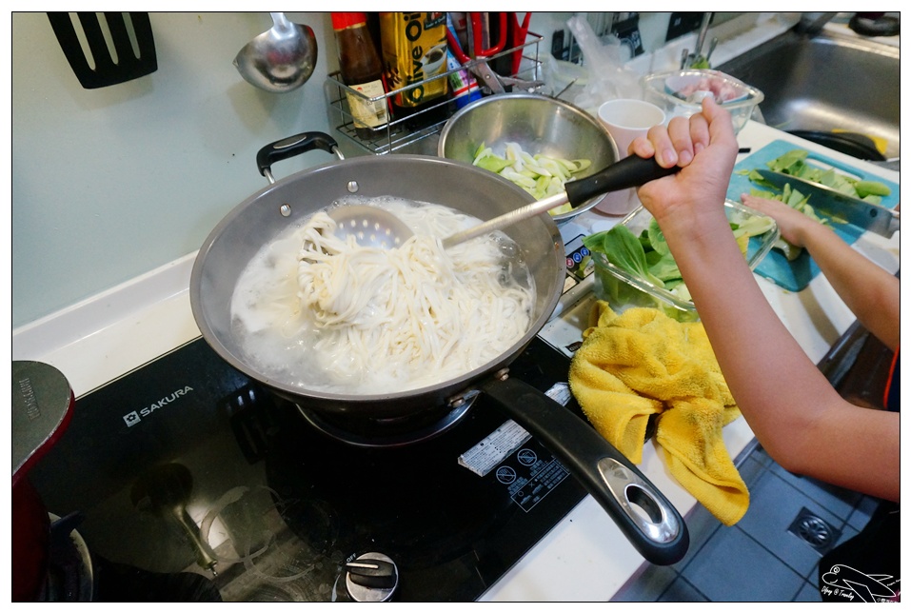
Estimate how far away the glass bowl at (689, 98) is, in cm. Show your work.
Endpoints: (642, 81), (757, 109)
Physical size ~ 32.1 cm
Size in the image = sqrt((757 - 642)**2 + (109 - 81)**2) = 118 px
Focal length ~ 520 px
Distance = focal length * physical size / size in the image = 520 * 32.1 / 118 = 141.5 cm
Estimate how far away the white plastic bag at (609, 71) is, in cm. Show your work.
Endpoints: (580, 14), (611, 100)
Physical size ~ 25.5 cm
Size in the image = sqrt((611 - 580)**2 + (100 - 14)**2) = 91 px
Distance = focal length * physical size / size in the image = 520 * 25.5 / 91 = 145.7 cm
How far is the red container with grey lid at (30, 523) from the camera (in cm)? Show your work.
Endpoints: (33, 360), (33, 601)
Physical size ~ 26.1 cm
Size in the image = 601 - 360 = 241 px
Distance = focal length * physical size / size in the image = 520 * 26.1 / 241 = 56.3 cm
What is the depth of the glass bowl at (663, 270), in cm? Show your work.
Endpoints: (588, 250), (779, 235)
Physical size ~ 35.0 cm
Size in the image = sqrt((779 - 588)**2 + (250 - 235)**2) = 192 px
Distance = focal length * physical size / size in the image = 520 * 35.0 / 192 = 94.8 cm
